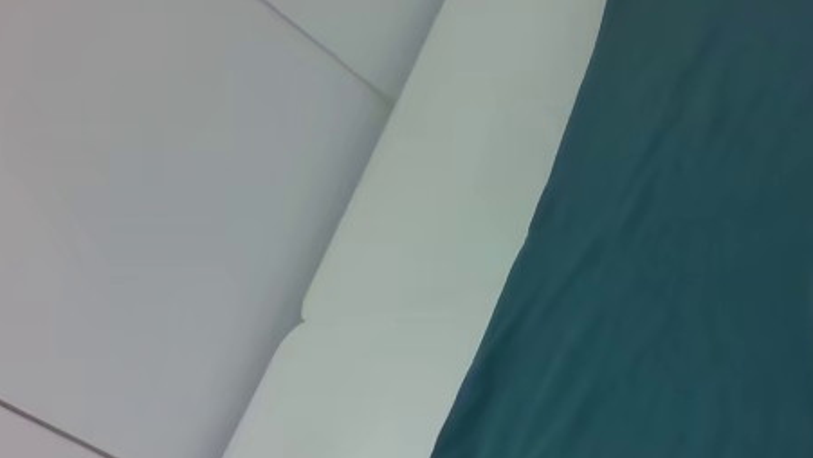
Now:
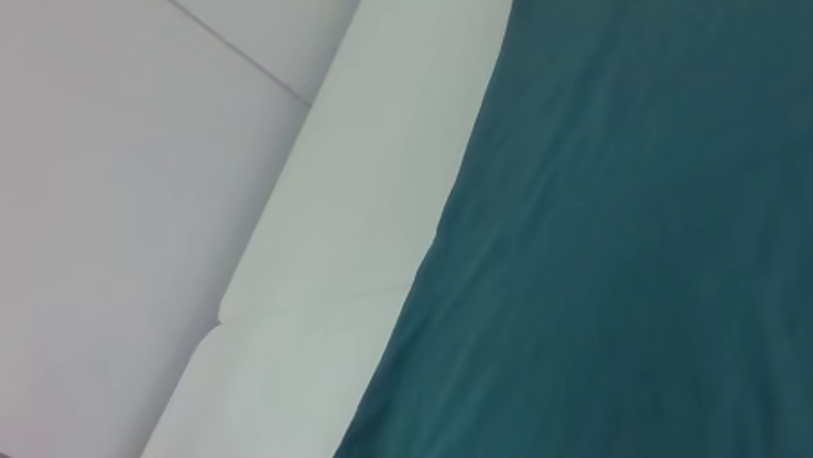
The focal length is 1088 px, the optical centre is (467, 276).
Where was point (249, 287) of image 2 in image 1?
[333, 286]
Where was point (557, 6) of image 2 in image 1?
[654, 3]
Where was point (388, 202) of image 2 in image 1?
[476, 202]
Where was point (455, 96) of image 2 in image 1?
[545, 95]
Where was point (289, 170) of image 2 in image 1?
[372, 169]
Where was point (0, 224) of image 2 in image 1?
[92, 220]
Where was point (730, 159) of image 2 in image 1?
out of view
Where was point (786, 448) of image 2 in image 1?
out of view
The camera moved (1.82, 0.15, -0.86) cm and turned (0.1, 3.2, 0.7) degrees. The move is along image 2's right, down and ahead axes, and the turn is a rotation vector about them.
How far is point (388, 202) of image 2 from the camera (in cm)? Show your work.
In image 1: (476, 202)
Lens distortion: small
Corrected for the turn = (476, 202) rotated by (-0.1, -3.2, -0.7) degrees = (414, 204)
Disparity in x = 414 − 388 = 26 px
Pixels from centre = 414 − 467 = -53 px
Depth = (focal length × move right − pixels from centre × move ahead) / disparity = (1088 × 1.82 − (-53) × (-0.86)) / 26 = (1980.16 − 45.58) / 26 = 1934.58 / 26 = 74.4 cm
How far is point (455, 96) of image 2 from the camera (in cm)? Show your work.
In image 1: (545, 95)
Lens distortion: small
Corrected for the turn = (545, 95) rotated by (-0.1, -3.2, -0.7) degrees = (482, 97)
Disparity in x = 482 − 455 = 27 px
Pixels from centre = 482 − 467 = 15 px
Depth = (focal length × move right − pixels from centre × move ahead) / disparity = (1088 × 1.82 − 15 × (-0.86)) / 27 = (1980.16 − (-12.9)) / 27 = 1993.06 / 27 = 73.8 cm
